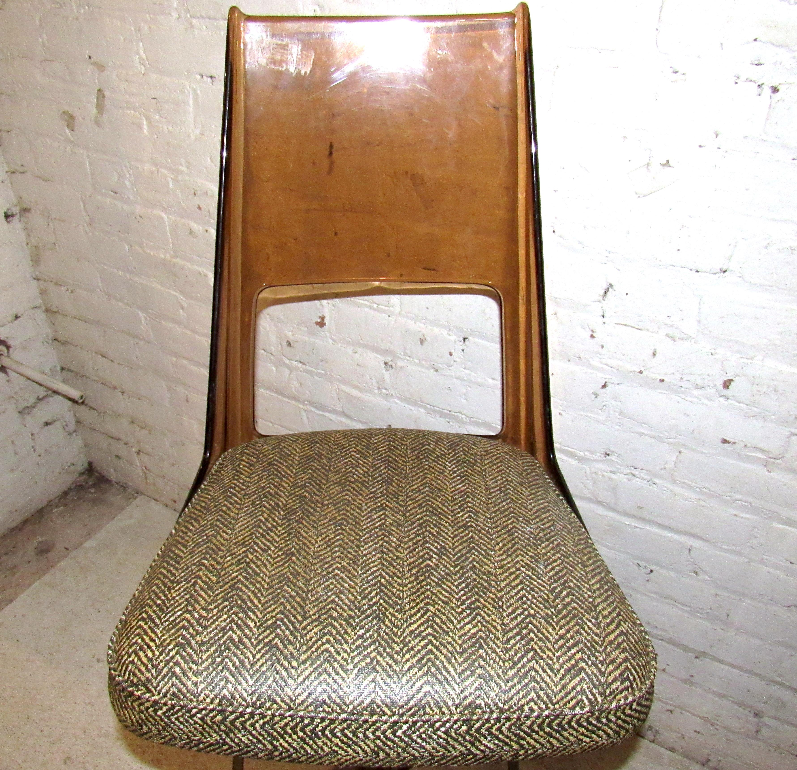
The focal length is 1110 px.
- distance from the rectangular cutout in backrest at (381, 364) to the upholstered seat cushion at (379, 612): 51.1 centimeters.
- bigger (the rectangular cutout in backrest or the upholstered seat cushion): The upholstered seat cushion.
- farther from lens, the rectangular cutout in backrest or the upholstered seat cushion: The rectangular cutout in backrest.
